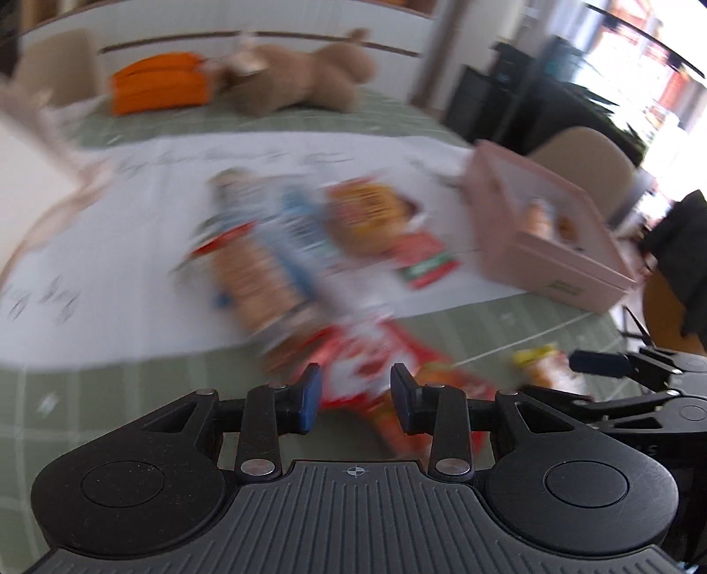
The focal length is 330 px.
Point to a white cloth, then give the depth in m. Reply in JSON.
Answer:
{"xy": [110, 264], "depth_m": 0.208}

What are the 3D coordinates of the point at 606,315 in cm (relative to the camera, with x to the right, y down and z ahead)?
(31.6, 3.0, 32.5)

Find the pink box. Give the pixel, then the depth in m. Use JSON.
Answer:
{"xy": [552, 264], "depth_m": 0.273}

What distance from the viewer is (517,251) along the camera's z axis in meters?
0.268

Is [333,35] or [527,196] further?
[333,35]

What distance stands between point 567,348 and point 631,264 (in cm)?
287.4

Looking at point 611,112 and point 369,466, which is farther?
point 611,112

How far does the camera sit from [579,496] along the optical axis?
4.3 cm

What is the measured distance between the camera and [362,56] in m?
0.410

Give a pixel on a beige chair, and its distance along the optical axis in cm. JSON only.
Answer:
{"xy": [583, 149], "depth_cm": 81.6}

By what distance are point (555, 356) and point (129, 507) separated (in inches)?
11.53

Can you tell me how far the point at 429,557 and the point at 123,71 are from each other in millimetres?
553

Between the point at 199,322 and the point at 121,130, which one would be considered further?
the point at 121,130

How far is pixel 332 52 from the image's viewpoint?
399 millimetres

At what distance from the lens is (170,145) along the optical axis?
0.317 meters

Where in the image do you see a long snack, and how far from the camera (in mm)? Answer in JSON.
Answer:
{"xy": [536, 217], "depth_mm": 355}

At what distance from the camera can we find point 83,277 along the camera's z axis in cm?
19.5

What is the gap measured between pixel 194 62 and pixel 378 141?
0.963ft

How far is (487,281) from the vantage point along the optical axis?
0.982 ft

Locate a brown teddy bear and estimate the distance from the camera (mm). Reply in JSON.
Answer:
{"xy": [305, 79], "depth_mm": 391}

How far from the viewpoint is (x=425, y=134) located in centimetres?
47.9

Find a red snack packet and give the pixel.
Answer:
(366, 358)

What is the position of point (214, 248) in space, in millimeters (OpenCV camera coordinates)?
(-94, -29, 208)
